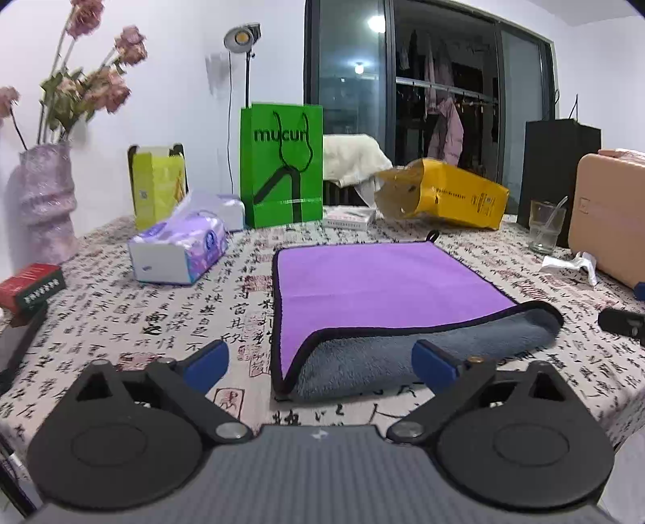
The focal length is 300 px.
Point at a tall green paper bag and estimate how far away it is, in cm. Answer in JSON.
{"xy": [282, 165], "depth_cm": 61.9}
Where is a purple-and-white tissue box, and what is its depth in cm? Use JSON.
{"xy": [179, 254], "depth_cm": 34.9}
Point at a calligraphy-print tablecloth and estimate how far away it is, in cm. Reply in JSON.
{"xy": [121, 315], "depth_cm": 29.1}
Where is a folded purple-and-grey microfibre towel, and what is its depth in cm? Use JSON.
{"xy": [387, 298], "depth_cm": 34.1}
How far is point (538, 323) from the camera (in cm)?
24.6
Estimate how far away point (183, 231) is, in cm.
37.2
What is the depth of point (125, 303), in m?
0.315
